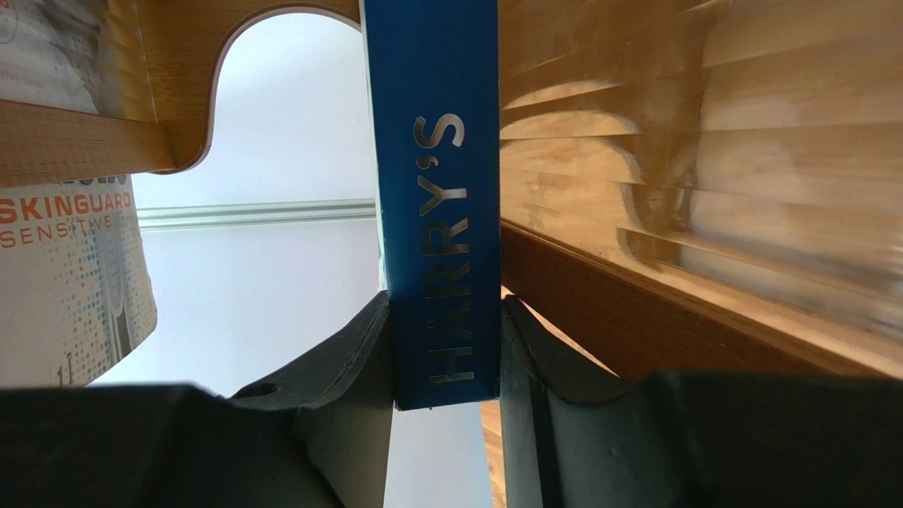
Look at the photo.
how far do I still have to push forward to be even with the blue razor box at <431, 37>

2.5 cm.

